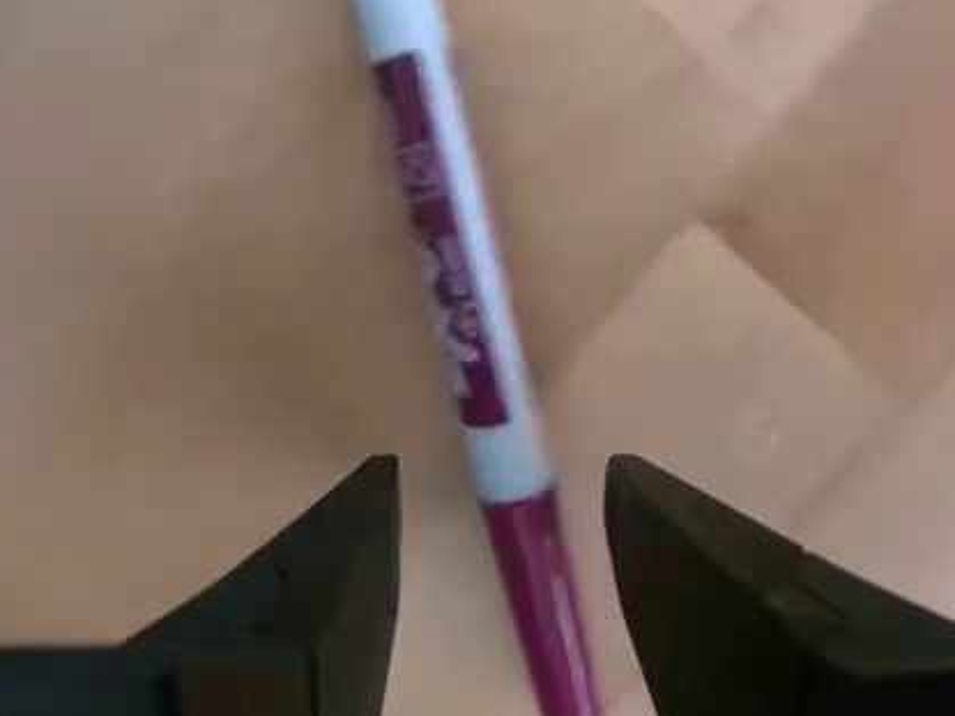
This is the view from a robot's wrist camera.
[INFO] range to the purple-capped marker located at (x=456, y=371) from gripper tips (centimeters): 1.9
